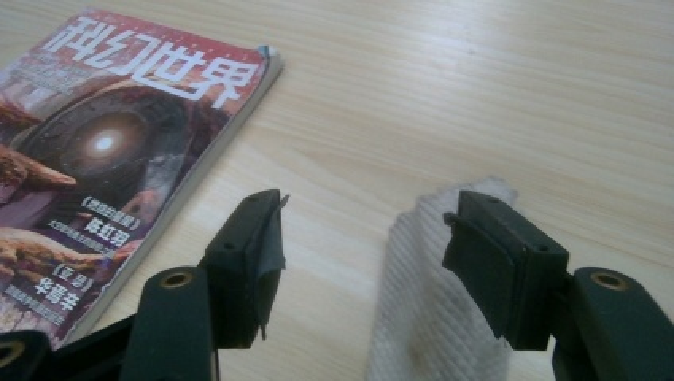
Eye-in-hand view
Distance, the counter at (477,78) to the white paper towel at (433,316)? 15.6 centimeters
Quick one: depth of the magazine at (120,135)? 20.4 centimeters
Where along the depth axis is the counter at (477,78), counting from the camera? 22.1 centimeters
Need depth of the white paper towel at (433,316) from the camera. 14.2 centimeters
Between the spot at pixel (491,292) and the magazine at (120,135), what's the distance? 21.5 centimeters
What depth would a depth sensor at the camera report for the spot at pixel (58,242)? 17.3 centimeters
